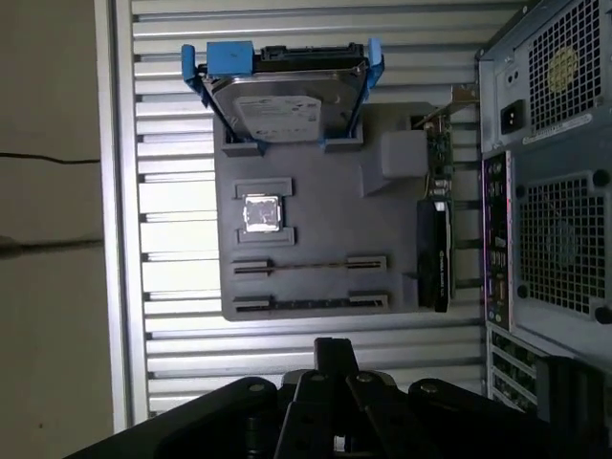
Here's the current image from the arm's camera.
Operator: Work out how far the green card near [435, 249] is from the camera's viewpoint. I need it in meters. Digits only.
Robot: 0.300
Operator: Which would the camera see as farther away: the point at [96, 89] or the chip near [260, 213]?
Robot: point at [96, 89]
Operator: Could you work out the distance between the green card near [435, 249] and the grey tray near [316, 196]? I need it in meters. Digits only.
Robot: 0.125
Operator: Compute the depth of the point at [380, 311] in camera coordinates. I need it in meters. Digits only.
Robot: 0.371
